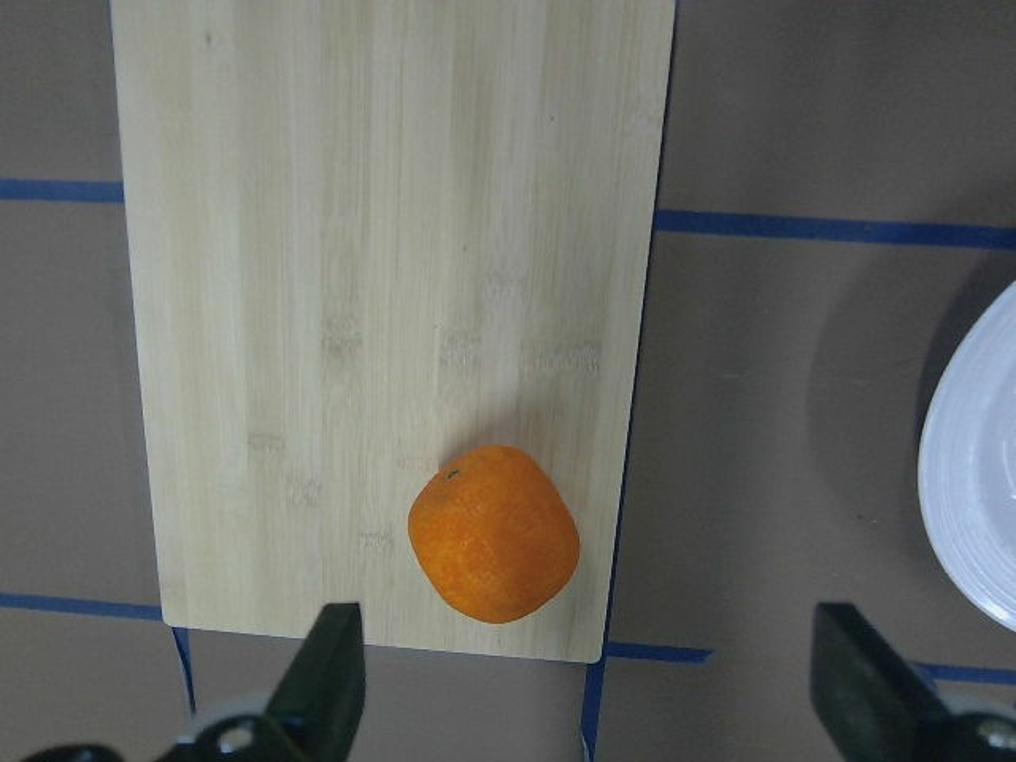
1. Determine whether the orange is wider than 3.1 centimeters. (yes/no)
yes
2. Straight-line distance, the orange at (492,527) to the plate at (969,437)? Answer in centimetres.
I get 22 centimeters.
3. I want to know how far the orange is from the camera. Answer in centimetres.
Estimated at 30 centimeters.
